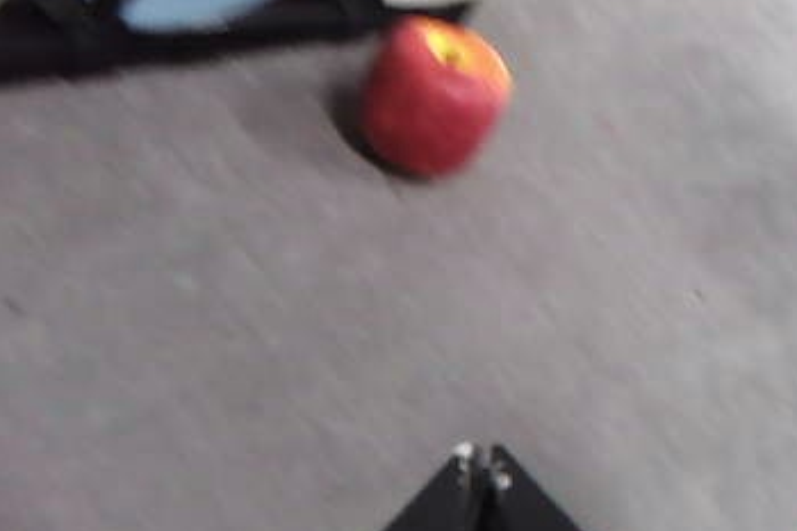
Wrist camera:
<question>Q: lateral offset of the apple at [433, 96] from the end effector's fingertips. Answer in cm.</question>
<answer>left 2.2</answer>
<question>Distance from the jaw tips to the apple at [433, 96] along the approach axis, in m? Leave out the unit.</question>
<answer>0.356</answer>
